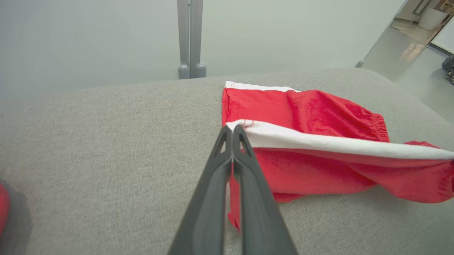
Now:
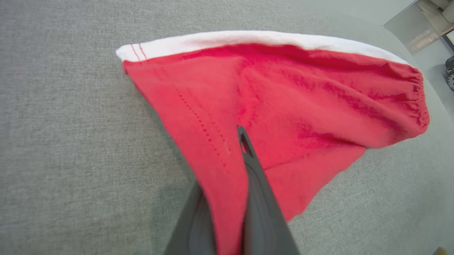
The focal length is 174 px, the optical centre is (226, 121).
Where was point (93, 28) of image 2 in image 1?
[158, 143]
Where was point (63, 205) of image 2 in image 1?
out of view
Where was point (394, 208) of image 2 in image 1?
[413, 228]
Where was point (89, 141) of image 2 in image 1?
[173, 219]
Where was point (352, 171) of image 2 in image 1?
[362, 204]
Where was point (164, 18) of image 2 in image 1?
[197, 124]
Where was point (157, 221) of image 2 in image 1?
out of view
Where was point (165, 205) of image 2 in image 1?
out of view
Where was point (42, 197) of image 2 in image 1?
out of view
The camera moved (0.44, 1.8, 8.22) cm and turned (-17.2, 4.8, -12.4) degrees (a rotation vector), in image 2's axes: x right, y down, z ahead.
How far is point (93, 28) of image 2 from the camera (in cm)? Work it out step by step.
In image 1: (158, 143)
Lens distortion: too large to triangulate
Depth ~ 14.5 cm
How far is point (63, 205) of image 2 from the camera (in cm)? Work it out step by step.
In image 1: out of view, so can't triangulate
Depth ~ 9.8 cm
